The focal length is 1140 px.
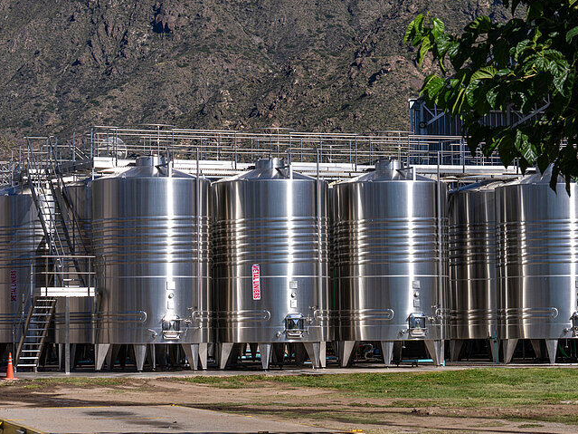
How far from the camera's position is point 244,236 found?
4281 cm

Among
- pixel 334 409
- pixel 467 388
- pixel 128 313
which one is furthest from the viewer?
pixel 128 313

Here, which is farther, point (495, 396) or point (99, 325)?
point (99, 325)

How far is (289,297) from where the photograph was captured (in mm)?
42327

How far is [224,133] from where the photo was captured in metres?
50.7

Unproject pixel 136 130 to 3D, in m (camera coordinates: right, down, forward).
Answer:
(-7.91, -4.49, 59.15)

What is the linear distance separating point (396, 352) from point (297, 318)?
20.3 feet

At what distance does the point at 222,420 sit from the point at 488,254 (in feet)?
92.2

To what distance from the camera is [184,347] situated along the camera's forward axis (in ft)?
141

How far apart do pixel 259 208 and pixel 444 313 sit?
822 cm

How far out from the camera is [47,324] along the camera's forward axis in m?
43.5

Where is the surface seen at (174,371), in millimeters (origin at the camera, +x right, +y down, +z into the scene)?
(-4264, 5702, 42753)

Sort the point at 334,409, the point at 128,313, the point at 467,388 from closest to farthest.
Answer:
the point at 334,409
the point at 467,388
the point at 128,313

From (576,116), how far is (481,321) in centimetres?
3732

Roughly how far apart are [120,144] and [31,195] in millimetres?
8847

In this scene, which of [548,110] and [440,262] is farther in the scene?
[440,262]

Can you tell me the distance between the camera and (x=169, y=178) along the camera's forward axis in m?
42.2

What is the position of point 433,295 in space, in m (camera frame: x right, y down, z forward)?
(5.50, 2.98, 43.59)

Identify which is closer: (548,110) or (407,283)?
(548,110)

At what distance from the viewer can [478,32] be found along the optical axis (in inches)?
417

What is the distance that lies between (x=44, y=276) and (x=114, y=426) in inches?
1063

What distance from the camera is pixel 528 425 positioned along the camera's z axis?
23.1m

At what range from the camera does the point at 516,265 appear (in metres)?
45.3
